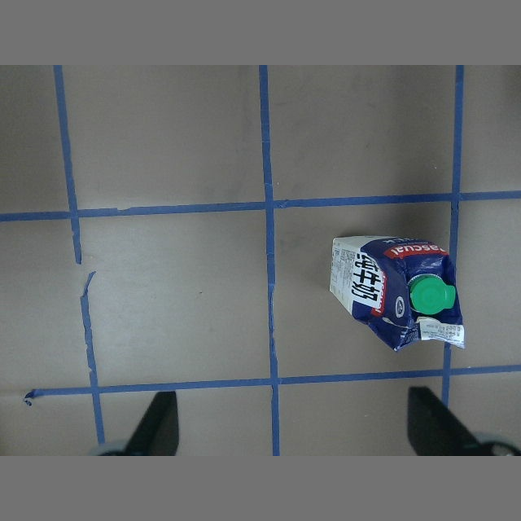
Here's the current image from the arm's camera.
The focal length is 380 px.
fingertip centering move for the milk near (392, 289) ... 101 mm to the right / 13 mm up.
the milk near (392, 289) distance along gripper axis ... 174 mm.
